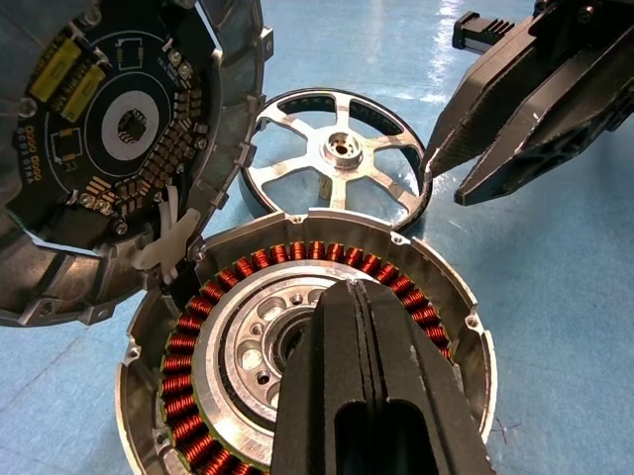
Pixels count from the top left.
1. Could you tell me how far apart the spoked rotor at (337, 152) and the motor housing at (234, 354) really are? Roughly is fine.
Around 9 cm
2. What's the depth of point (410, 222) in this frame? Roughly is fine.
Around 16 cm
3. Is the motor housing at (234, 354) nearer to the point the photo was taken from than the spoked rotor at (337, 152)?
Yes
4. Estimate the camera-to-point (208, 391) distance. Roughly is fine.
Around 10 cm
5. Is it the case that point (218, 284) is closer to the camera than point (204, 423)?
No
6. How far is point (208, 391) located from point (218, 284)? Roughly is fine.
Around 4 cm
